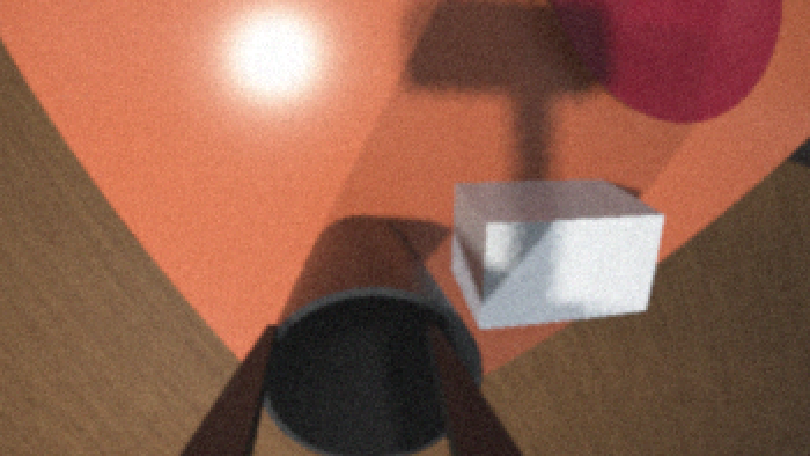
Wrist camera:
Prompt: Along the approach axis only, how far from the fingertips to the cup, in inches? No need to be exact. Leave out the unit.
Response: 3

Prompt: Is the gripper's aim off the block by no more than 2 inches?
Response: No.

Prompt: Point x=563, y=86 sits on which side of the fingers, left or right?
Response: right

